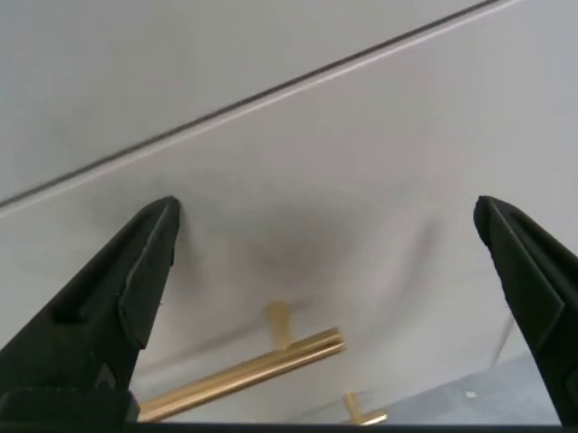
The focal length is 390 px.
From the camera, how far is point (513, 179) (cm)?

21.2 cm

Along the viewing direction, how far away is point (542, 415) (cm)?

51.6 cm

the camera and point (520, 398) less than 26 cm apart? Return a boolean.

false

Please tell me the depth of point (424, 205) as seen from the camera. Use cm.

19.9 cm

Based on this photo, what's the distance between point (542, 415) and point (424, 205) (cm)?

50.1 cm

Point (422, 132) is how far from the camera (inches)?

6.7 in

